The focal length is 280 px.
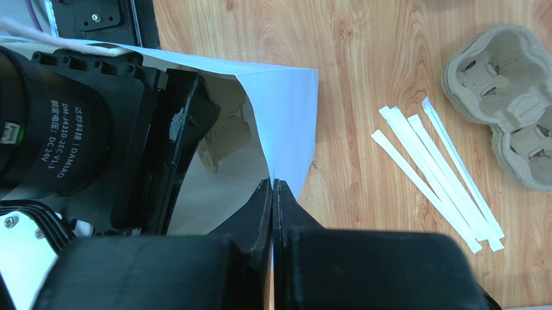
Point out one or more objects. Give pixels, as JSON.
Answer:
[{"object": "cardboard cup carrier", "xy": [226, 139]}]

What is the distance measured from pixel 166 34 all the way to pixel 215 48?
0.258 feet

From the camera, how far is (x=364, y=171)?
41.9 centimetres

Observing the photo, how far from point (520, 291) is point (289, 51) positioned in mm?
506

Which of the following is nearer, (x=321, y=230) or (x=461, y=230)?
(x=321, y=230)

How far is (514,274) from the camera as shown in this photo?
1.374 ft

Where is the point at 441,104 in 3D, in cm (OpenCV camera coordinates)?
(24.4, -7.2, 39.8)

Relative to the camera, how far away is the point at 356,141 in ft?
1.36

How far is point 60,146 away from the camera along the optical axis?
0.337 feet

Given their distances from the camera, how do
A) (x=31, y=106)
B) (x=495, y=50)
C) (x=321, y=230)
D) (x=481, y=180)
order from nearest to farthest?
(x=321, y=230) → (x=31, y=106) → (x=495, y=50) → (x=481, y=180)

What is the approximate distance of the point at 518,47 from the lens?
1.090ft

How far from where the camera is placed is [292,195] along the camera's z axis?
0.384 ft

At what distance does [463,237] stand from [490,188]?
0.269 ft

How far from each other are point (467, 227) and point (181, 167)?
1.435 feet

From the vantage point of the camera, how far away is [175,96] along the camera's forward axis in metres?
0.15

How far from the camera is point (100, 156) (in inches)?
4.77

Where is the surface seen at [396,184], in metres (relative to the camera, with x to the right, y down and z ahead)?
(0.188, 0.046, 0.417)

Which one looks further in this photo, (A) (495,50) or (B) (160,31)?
(B) (160,31)
